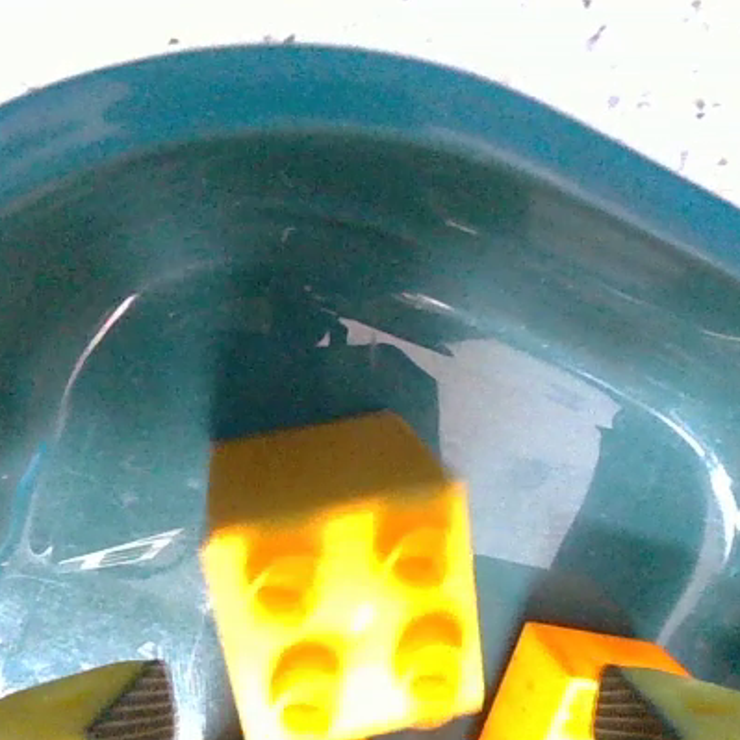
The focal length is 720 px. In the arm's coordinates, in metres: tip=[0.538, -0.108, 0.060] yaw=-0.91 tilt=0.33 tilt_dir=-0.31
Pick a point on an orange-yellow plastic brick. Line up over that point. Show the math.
Orange-yellow plastic brick: pixel (338, 549)
Where the gripper would land: (382, 701)
Offset right in the picture ≈ -0.006 m
Offset up in the picture ≈ 0.022 m
Picture right, in the arm's axes = (cos(yaw), sin(yaw)) = (cos(-0.91), sin(-0.91)) = (0.614, -0.790)
Picture up, in the arm's axes = (-sin(yaw), cos(yaw)) = (0.790, 0.614)
Move = offset right × picture right + offset up × picture up = -0.006 × (0.614, -0.790) + 0.022 × (0.790, 0.614) = (0.014, 0.018) m
Target = tip + move = (0.538, -0.108) + (0.014, 0.018) = (0.552, -0.090) m
Length of the move = √(0.014² + 0.018²) = 0.023 m
Lined up already (within 0.02 m)? 0.023 ≥ 0.02, so no
